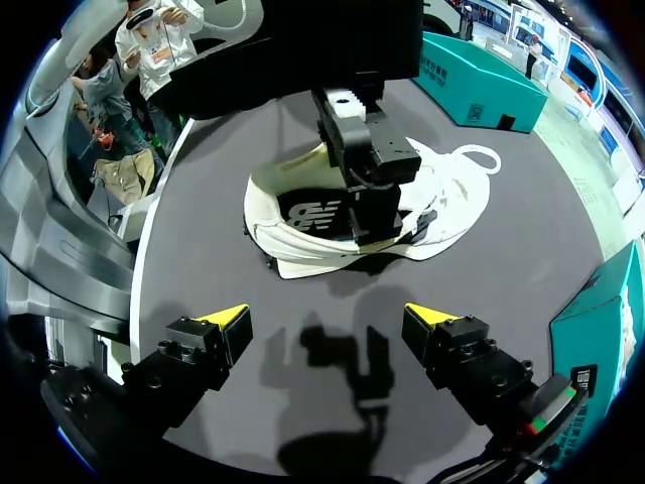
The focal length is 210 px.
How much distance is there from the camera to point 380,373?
17.8cm

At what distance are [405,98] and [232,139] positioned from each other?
38.9cm

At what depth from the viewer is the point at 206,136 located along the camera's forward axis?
0.402 m

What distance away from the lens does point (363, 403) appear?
6.43 inches

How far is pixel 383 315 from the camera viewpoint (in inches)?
8.13

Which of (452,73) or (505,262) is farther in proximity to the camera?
(452,73)

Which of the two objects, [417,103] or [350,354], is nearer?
[350,354]

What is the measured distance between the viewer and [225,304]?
22.7 cm

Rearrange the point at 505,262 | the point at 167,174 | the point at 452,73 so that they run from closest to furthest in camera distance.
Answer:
the point at 505,262
the point at 452,73
the point at 167,174

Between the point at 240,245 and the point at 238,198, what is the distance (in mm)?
80

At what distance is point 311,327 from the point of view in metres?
0.208

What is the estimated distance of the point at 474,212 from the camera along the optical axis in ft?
0.672

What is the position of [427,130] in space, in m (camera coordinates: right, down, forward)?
(0.187, -0.188, 0.334)

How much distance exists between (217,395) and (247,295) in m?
0.138

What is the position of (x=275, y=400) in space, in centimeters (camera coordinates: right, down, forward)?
(-5.5, 18.0, 17.1)

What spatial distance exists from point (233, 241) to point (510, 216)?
0.409 m

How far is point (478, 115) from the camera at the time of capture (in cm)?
30.7
